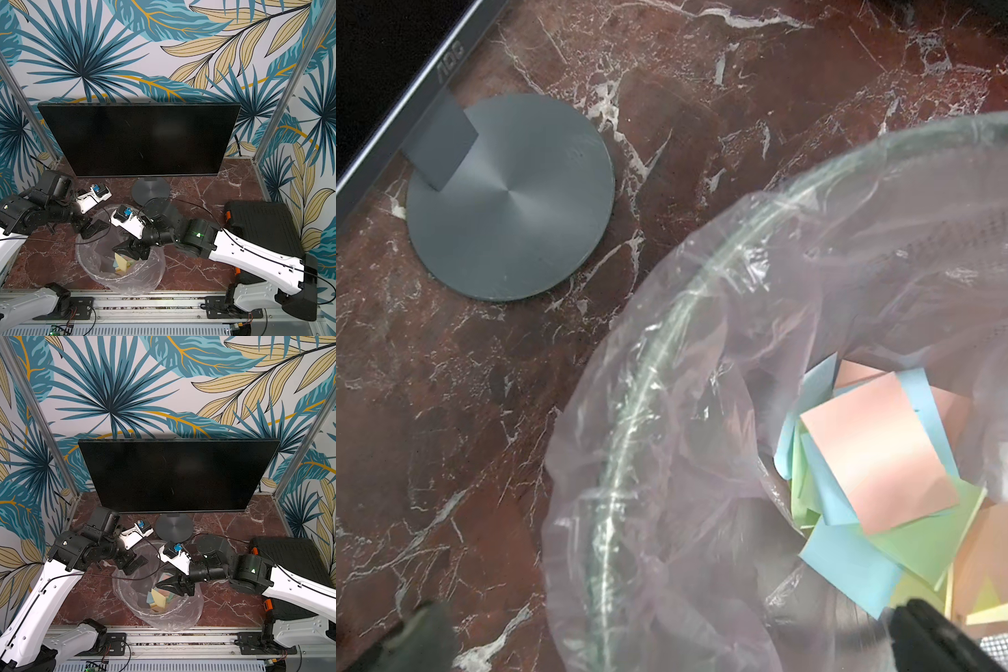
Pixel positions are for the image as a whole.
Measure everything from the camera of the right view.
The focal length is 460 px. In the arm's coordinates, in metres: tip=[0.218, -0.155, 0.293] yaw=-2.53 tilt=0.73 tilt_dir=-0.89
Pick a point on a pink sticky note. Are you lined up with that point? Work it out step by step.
Pink sticky note: at (878, 457)
Where the gripper would land if lowered straight down: (692, 519)
Offset right in the picture ≈ 0.108 m
Offset up in the picture ≈ 0.039 m
Picture right, in the arm's axes = (cos(yaw), sin(yaw)) = (cos(-2.53), sin(-2.53)) = (-0.819, -0.574)
Picture up, in the arm's axes = (-sin(yaw), cos(yaw)) = (0.574, -0.819)
Move = offset right × picture right + offset up × picture up = 0.108 × (-0.819, -0.574) + 0.039 × (0.574, -0.819) = (-0.066, -0.094) m
Target = tip + move = (0.218, -0.155) + (-0.066, -0.094) = (0.152, -0.249) m
Distance to move = √((-0.066)² + (-0.094)²) = 0.115 m
Lined up (within 0.02 m)? 0.115 ≥ 0.02, so no
